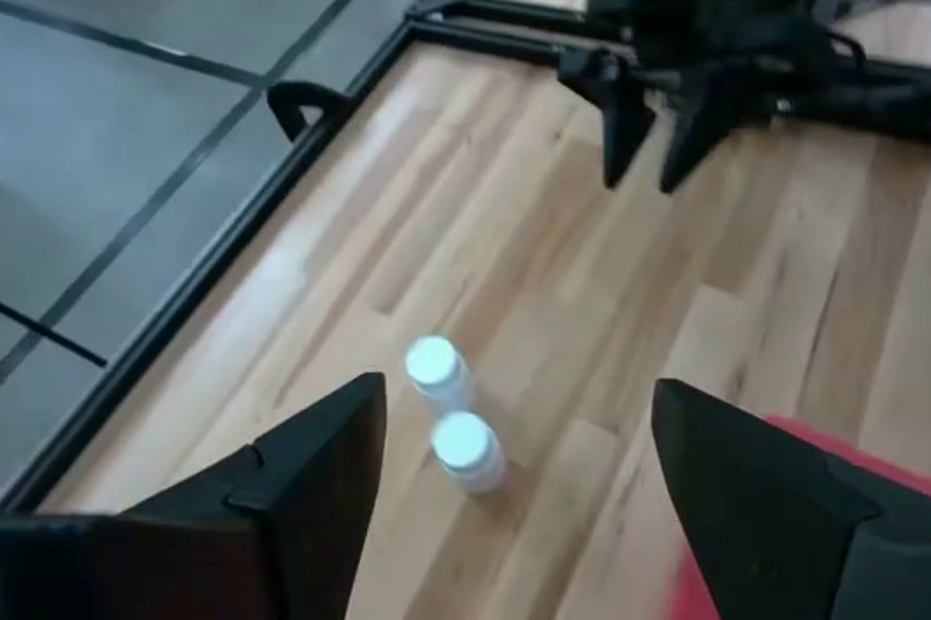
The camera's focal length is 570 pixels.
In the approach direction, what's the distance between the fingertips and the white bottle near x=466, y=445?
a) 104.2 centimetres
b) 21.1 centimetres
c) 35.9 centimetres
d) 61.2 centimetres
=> b)
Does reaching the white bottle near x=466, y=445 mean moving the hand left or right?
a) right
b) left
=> b)
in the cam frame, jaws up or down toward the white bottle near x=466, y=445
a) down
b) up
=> a)
